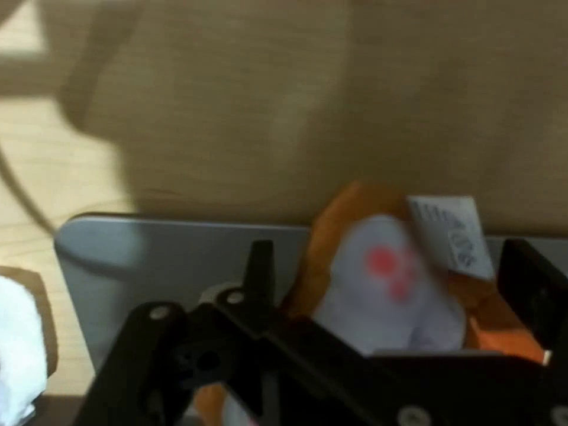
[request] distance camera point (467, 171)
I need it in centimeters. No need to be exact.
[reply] Approx. 17 centimeters
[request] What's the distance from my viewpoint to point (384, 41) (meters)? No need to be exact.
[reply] Approx. 0.14 meters
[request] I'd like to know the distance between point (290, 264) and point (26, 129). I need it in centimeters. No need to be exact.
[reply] Approx. 11 centimeters
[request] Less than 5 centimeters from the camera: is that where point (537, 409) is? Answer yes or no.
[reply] No
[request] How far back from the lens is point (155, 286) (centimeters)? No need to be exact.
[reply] Approx. 20 centimeters
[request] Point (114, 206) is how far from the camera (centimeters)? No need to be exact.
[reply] Approx. 18 centimeters
